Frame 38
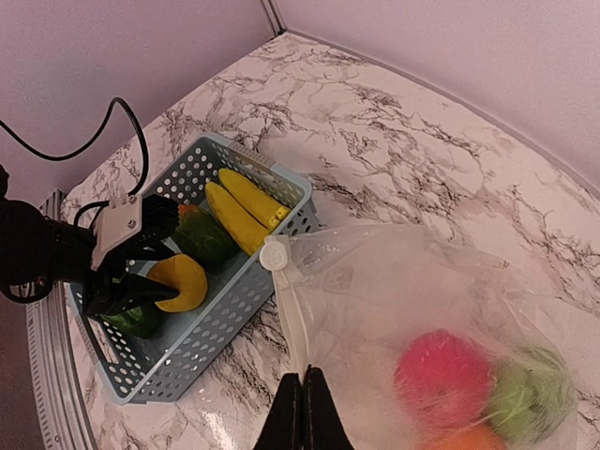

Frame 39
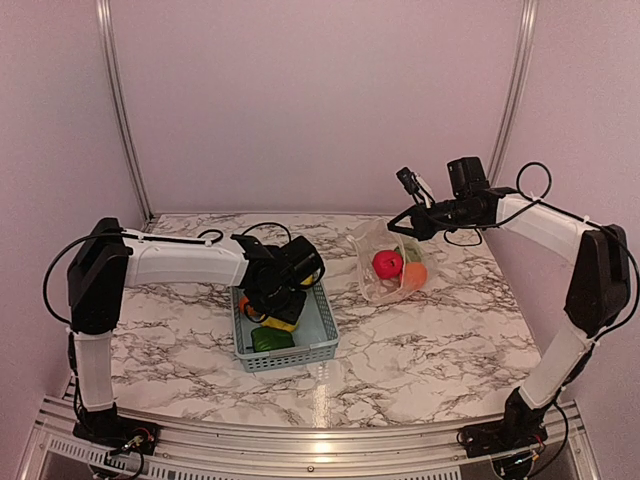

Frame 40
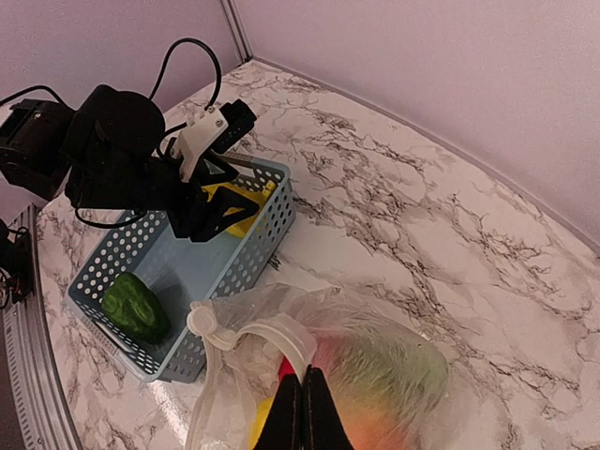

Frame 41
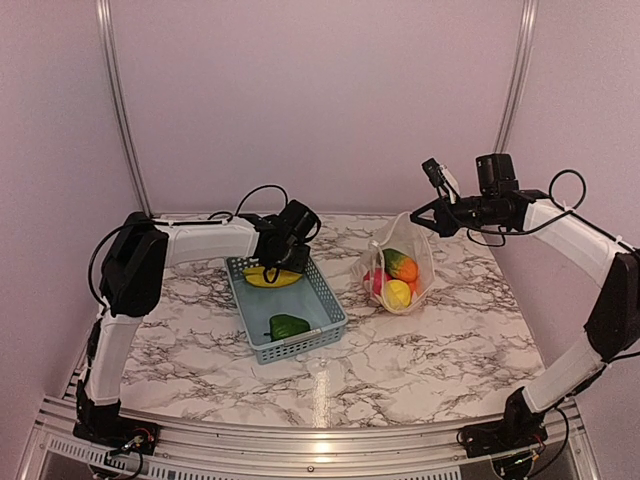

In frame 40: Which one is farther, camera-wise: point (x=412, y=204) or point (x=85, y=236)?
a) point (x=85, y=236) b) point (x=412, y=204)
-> a) point (x=85, y=236)
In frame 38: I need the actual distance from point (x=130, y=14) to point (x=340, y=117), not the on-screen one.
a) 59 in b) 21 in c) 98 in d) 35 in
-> b) 21 in
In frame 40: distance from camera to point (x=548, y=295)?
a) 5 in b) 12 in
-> b) 12 in
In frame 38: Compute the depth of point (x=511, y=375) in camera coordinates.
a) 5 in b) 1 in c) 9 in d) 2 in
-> c) 9 in
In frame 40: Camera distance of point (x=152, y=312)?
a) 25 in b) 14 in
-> b) 14 in
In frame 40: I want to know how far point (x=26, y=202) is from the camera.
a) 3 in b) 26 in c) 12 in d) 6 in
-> b) 26 in
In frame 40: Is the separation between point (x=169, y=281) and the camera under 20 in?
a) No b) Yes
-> b) Yes
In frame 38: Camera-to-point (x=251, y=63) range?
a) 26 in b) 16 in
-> a) 26 in
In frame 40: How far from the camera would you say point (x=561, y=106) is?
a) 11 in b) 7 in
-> a) 11 in
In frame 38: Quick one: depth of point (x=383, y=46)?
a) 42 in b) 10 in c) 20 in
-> c) 20 in
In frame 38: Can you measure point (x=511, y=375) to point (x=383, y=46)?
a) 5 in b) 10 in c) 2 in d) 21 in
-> d) 21 in
